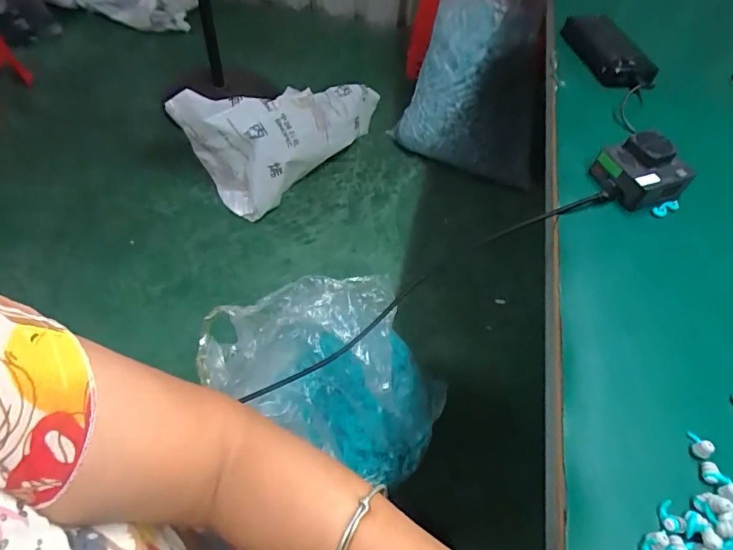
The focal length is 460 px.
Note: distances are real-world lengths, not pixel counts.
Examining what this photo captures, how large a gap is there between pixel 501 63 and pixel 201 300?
1.025 m

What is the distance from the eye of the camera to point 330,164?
61.13 inches

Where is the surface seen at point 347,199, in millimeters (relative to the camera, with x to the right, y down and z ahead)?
(-59, -234, 1415)

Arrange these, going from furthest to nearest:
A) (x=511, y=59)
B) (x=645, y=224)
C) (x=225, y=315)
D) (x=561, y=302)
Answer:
(x=511, y=59)
(x=225, y=315)
(x=645, y=224)
(x=561, y=302)

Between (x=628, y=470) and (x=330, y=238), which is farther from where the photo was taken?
(x=330, y=238)

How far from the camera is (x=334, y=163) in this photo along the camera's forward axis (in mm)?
1550

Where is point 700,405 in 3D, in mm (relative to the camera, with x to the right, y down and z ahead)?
(292, 114, 400)

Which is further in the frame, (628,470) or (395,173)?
(395,173)

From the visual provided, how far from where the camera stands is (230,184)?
4.548 feet

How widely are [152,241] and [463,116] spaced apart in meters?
0.974

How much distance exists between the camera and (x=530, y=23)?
1.151m

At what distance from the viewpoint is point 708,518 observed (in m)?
0.310

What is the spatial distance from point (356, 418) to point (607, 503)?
62.2 centimetres

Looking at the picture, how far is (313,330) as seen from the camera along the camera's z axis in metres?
0.711

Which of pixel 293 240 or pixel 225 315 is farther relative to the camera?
pixel 293 240

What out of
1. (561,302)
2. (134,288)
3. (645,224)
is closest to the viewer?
(561,302)

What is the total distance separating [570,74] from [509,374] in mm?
698

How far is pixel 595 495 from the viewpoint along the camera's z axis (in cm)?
33.9

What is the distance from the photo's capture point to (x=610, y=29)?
61.1 centimetres

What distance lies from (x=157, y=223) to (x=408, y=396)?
0.922 m

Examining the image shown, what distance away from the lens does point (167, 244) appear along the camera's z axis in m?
1.281

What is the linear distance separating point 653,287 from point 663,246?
0.175ft

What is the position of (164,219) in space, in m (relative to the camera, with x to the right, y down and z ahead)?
(-0.601, -0.166, 1.361)
